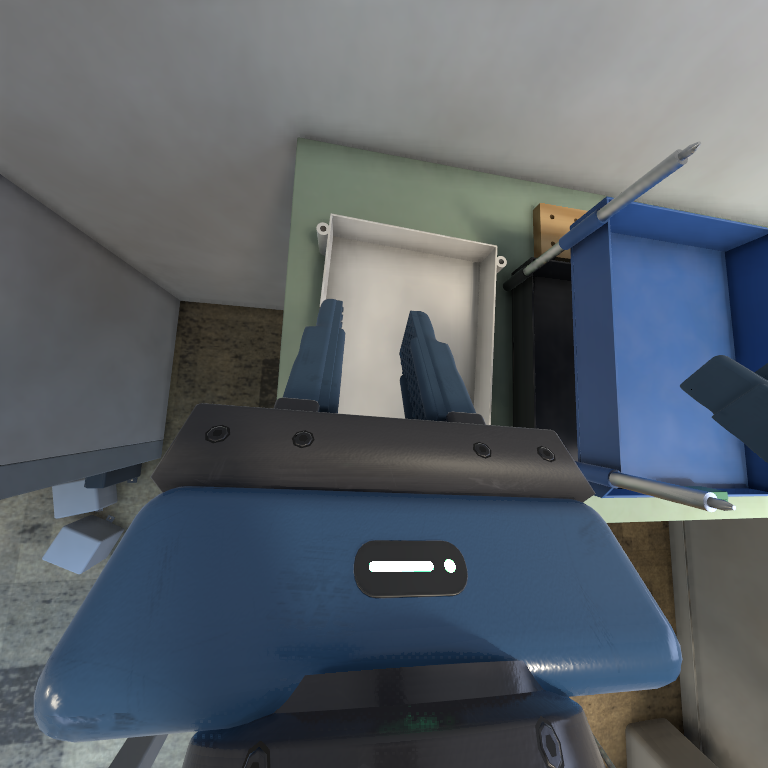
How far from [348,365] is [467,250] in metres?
0.259

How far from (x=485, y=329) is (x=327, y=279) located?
0.249 metres

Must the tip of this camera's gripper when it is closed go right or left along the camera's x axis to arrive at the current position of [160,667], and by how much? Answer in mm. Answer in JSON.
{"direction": "left", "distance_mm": 21}

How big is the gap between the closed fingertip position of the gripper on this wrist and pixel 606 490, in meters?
0.307

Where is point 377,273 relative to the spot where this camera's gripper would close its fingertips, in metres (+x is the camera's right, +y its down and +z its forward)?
(-0.004, -0.142, 0.275)

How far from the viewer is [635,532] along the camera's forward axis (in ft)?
4.467

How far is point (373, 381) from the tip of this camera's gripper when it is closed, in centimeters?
25.8

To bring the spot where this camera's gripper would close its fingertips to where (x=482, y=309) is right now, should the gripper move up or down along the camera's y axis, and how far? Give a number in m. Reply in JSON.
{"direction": "up", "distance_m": 0.088}

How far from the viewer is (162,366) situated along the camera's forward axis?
1.032 m

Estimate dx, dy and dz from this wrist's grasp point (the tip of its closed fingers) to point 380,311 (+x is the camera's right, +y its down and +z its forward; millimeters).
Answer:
(1, -81, 269)

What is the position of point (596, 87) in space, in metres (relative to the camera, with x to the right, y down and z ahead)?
(0.277, -0.386, 0.354)

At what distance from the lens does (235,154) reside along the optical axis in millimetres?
467

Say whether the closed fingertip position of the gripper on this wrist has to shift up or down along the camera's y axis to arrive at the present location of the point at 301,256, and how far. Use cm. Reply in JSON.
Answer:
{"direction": "up", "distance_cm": 16.2}

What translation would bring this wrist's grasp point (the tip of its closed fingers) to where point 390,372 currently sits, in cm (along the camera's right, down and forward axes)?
(1.6, 1.3, 26.2)

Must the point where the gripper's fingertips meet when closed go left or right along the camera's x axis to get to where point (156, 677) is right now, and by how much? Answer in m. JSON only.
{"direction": "left", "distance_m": 0.021}

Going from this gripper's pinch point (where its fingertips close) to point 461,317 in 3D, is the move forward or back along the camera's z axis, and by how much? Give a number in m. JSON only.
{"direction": "forward", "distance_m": 0.290}

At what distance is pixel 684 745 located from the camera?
1174 mm

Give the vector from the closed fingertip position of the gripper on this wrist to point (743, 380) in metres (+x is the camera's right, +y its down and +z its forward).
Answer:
(0.218, 0.029, 0.010)

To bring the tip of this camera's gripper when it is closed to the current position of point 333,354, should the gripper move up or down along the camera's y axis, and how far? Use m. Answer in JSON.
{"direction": "down", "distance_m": 0.020}

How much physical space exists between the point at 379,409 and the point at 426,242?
26.4cm
